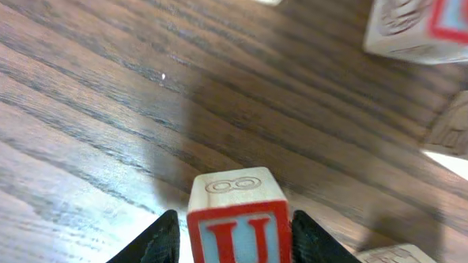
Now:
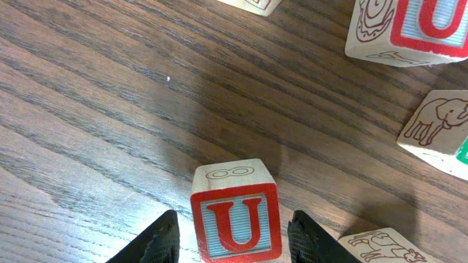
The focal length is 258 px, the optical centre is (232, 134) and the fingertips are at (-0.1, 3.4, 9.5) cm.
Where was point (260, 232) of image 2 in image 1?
[268, 258]
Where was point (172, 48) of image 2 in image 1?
[168, 42]
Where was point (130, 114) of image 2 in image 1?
[120, 117]
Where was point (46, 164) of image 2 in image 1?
[26, 172]
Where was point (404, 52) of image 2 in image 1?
[439, 46]
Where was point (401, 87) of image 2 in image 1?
[428, 87]
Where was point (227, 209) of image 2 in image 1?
[229, 230]
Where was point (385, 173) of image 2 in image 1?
[407, 183]
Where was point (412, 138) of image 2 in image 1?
[442, 146]
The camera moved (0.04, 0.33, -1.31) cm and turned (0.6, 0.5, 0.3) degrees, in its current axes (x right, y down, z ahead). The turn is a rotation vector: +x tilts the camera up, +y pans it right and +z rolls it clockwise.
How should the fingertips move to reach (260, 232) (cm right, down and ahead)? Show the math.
Match in image 1: (268, 258)
Lens distortion: small
Corrected for the turn = (268, 258) rotated by (-0.6, -0.5, -0.3) degrees = (267, 261)
Disparity in y = 261 - 232 = 29 px
Pixels from centre = 261 - 134 = 127 px
Depth = (focal length × move down - pixels from centre × move ahead) / disparity = (258 × 0.33 - 127 × (-1.31)) / 29 = (85.14 - (-166.37)) / 29 = 251.51 / 29 = 8.7 cm
Right of the camera = (x - centre x) × depth / focal length = (260 - 232) × 8.7 / 258 = 0.9 cm
Down from the camera = (y - centre y) × depth / focal length = (232 - 134) × 8.7 / 258 = 3.3 cm
Offset = (right, down, depth) - fingertips = (0.9, 3.3, 8.7) - (-0.1, 3.4, 9.5) = (1.0, -0.1, -0.8) cm
Would the fingertips close on that exact spot? yes
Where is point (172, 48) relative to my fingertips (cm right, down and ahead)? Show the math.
Match in image 1: (168, 42)
Lens distortion: small
Corrected for the turn = (168, 42) rotated by (-0.6, -0.5, -0.3) degrees = (165, 45)
Disparity in x = 165 - 172 = -7 px, too small to triangulate
Estimated depth ≈ 10.6 cm
Right of the camera = (x - centre x) × depth / focal length = (172 - 232) × 10.6 / 258 = -2.5 cm
Down from the camera = (y - centre y) × depth / focal length = (48 - 134) × 10.6 / 258 = -3.5 cm
Offset = (right, down, depth) - fingertips = (-2.5, -3.5, 10.6) - (-0.1, 3.4, 9.5) = (-2.4, -6.9, 1.1) cm
Would the fingertips close on that exact spot? no
